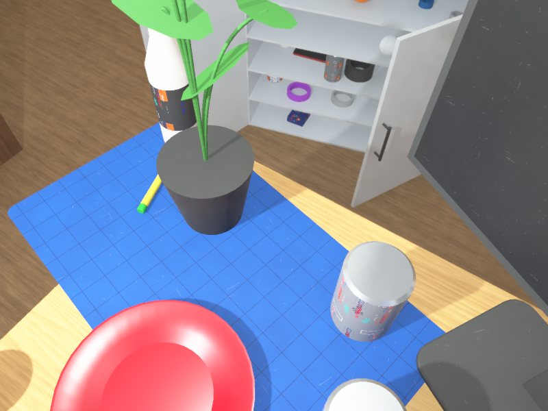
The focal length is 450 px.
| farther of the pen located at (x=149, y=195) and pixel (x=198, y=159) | the pen located at (x=149, y=195) |
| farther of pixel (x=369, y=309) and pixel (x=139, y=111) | pixel (x=139, y=111) |
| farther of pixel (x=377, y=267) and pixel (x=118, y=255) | pixel (x=118, y=255) |
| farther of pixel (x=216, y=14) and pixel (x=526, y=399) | pixel (x=216, y=14) |
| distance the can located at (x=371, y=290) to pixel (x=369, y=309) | 2 centimeters |
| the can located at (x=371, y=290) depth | 44 centimeters |
